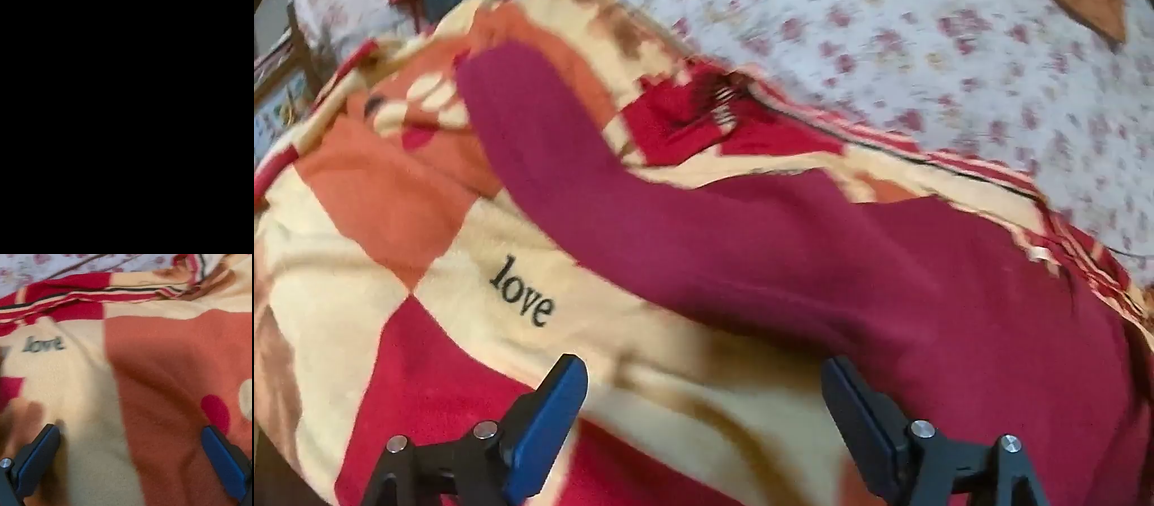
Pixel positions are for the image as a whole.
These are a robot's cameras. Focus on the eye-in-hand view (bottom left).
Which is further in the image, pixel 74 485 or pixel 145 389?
pixel 145 389

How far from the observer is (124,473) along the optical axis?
8.7 centimetres

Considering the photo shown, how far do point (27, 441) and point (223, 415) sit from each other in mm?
140

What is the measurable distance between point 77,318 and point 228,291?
189 millimetres

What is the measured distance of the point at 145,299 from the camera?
0.700 feet

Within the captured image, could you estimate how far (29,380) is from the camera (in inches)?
5.41

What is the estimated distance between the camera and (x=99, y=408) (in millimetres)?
114

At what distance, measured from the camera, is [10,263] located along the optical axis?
18.4 centimetres

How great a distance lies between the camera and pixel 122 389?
0.121 m

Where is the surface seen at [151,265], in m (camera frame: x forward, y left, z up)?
(0.219, -0.038, 0.175)

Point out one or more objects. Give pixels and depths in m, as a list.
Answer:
- blanket [194,359]: 0.136 m

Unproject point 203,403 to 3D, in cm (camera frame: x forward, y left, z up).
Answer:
(11.5, -5.6, -1.7)

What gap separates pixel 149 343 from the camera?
0.153 meters

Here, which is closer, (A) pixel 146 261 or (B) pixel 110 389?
(B) pixel 110 389

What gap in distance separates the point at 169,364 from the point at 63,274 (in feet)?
0.683

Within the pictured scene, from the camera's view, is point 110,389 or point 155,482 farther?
point 110,389

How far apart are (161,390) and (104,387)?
0.041 m

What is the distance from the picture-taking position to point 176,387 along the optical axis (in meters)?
0.118
